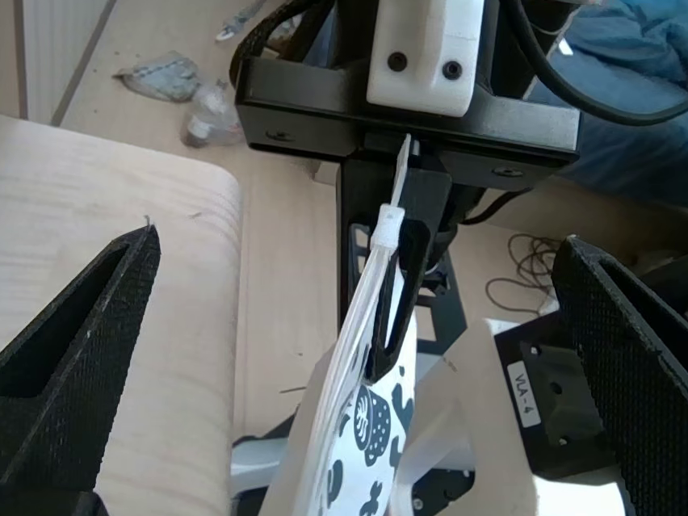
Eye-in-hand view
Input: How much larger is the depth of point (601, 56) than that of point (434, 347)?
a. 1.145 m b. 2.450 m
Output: a
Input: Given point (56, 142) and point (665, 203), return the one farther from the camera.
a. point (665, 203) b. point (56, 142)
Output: a
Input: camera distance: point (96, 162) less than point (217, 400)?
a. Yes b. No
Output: b
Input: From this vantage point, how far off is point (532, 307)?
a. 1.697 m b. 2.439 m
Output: a
